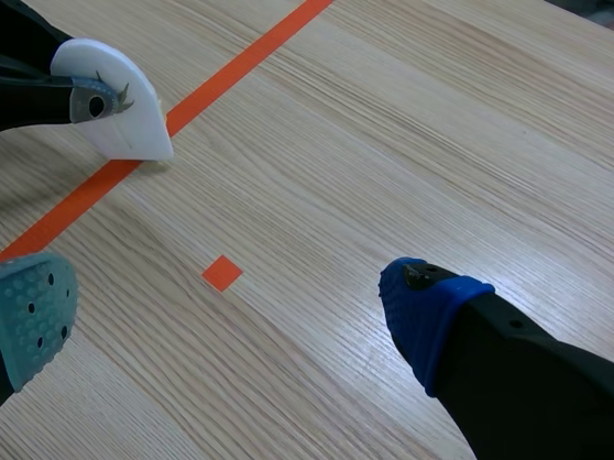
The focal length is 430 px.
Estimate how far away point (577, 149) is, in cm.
33.3
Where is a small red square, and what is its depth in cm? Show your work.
Pixel: (222, 273)
Endpoints: (210, 284), (232, 262)
Size in pixels = √((232 − 210)² + (284 − 262)²) = 31 px
Physical size ≈ 2.1 cm
Distance from the camera = focal length × physical size / size in pixels = 430 × 2.1 / 31 = 29.1 cm
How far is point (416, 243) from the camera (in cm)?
29.7
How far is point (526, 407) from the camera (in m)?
0.07
